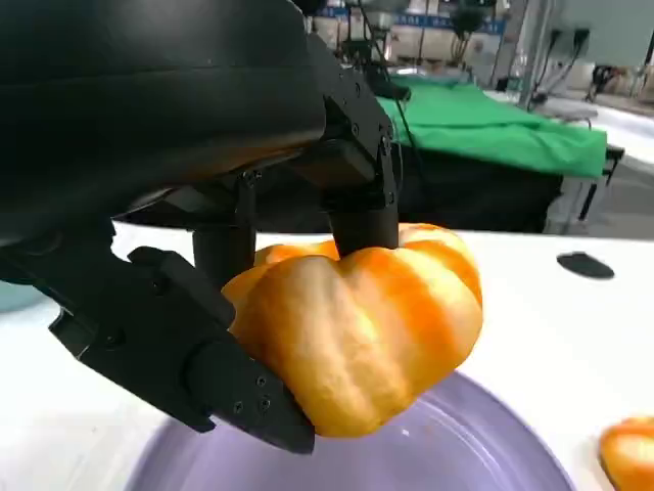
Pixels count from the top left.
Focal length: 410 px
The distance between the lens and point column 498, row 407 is 8.7 in.
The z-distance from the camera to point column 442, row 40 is 120.6 in.
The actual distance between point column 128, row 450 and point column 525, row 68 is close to 51.5 in.
